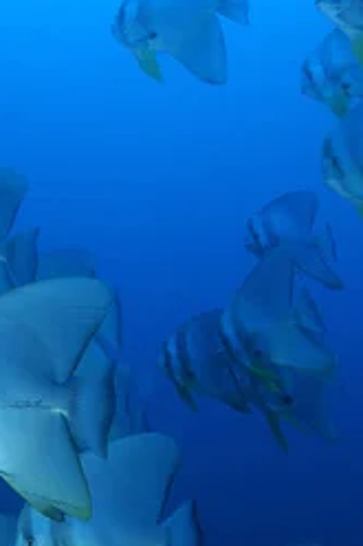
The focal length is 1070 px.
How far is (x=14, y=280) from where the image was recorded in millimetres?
2851

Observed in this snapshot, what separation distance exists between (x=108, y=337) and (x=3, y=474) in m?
1.07

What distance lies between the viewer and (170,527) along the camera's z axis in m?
2.34

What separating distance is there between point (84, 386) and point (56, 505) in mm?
290

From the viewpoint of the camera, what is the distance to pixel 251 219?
4.45 meters

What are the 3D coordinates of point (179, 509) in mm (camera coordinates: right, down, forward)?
(-5, 519, 2320)

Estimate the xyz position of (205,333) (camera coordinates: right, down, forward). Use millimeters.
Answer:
(89, 225, 3963)

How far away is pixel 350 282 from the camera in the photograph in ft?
90.1

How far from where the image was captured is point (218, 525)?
13967 mm

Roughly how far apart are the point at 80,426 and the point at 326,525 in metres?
12.3

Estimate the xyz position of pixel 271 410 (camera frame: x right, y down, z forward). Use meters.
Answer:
(0.34, 0.52, 4.01)

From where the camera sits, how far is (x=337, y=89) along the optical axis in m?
4.18

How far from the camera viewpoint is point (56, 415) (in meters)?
2.05

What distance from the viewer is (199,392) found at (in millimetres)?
4134

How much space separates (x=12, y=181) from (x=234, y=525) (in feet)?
38.9

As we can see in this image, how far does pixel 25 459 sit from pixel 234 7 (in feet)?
7.73

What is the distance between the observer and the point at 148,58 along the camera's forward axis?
157 inches
